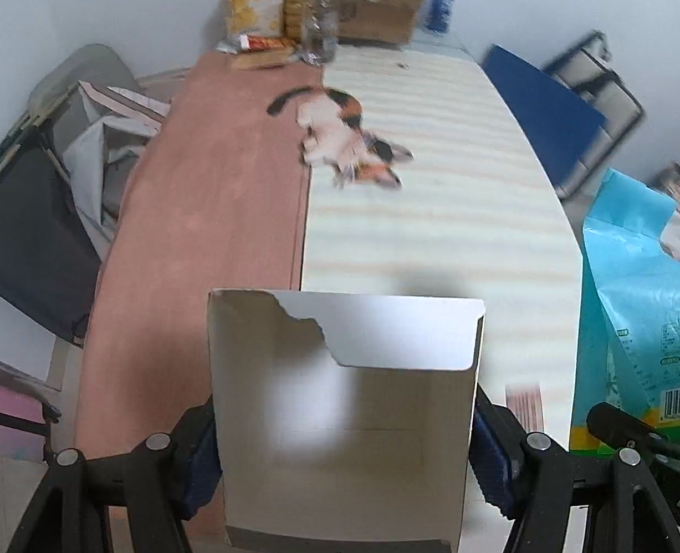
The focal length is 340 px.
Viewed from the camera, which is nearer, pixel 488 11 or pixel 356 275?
pixel 356 275

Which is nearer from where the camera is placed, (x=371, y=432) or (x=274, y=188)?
(x=371, y=432)

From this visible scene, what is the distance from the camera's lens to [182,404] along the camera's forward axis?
0.30 meters

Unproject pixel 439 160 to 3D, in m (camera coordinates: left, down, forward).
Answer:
(-0.148, -0.174, 0.473)

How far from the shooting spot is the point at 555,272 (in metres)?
0.39

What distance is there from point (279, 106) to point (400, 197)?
0.906 ft

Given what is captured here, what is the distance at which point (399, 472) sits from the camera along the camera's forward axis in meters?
0.08

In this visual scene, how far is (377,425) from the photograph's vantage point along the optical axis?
0.265ft

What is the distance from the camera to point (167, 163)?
459 millimetres

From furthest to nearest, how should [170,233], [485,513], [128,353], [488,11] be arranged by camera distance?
[488,11] → [170,233] → [128,353] → [485,513]

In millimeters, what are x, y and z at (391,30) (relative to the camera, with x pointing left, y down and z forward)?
(-117, -571, 633)

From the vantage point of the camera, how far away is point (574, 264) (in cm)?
39.9

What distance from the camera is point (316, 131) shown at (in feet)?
1.61

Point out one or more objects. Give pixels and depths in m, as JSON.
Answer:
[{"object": "torn-open white-and-green cardboard medicine box", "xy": [344, 416], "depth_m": 0.082}, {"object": "striped desk", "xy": [432, 216], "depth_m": 0.422}]

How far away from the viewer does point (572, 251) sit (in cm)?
41.0

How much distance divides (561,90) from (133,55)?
1.37 meters

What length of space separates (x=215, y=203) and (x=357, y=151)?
21.3 centimetres

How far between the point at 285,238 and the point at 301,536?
0.35 meters
